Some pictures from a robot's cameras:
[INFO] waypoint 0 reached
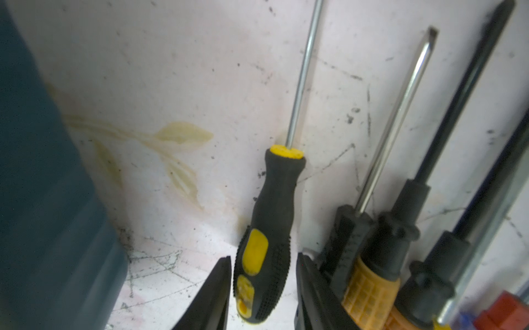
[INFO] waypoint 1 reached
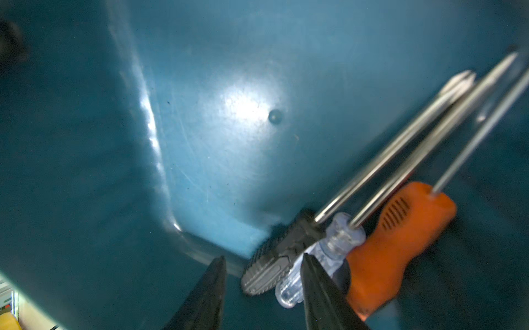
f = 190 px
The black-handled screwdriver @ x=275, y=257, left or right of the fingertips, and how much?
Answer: 0.3 inches right
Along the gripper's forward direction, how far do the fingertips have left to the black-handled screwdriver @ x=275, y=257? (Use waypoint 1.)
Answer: 0.4 inches
